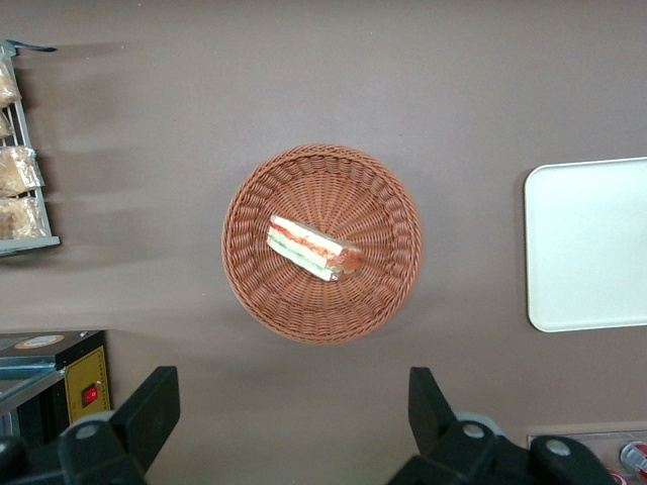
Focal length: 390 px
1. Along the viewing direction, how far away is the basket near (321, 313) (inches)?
Its depth is about 24.4 inches.
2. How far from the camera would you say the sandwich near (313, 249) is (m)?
Approximately 0.520 metres.
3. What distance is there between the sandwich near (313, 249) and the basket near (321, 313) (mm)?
Estimated: 144 millimetres.
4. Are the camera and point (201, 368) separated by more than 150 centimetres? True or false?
False.
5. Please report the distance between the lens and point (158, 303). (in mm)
643 millimetres from the camera.
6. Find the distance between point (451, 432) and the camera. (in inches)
Its depth is about 4.1 inches.
